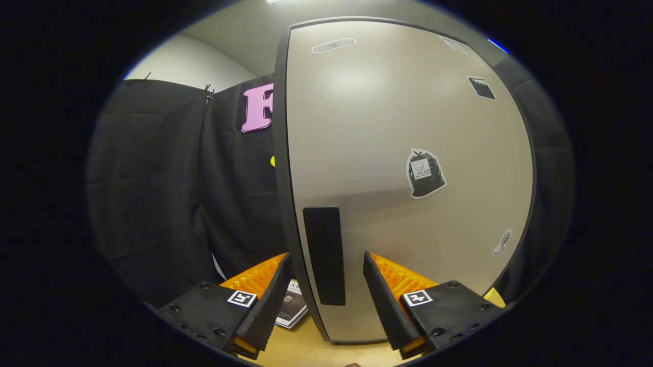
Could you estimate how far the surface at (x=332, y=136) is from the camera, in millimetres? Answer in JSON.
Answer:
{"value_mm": 141}
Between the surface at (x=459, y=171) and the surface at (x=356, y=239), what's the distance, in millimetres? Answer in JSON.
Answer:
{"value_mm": 136}
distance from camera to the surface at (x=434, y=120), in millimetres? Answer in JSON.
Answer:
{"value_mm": 126}
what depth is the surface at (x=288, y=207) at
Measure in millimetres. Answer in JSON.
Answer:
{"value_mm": 150}
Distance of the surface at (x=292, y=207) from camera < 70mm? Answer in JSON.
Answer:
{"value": false}
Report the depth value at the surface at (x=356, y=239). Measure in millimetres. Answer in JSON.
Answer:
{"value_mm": 149}
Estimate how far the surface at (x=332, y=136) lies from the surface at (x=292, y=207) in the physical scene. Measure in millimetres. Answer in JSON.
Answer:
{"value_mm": 83}
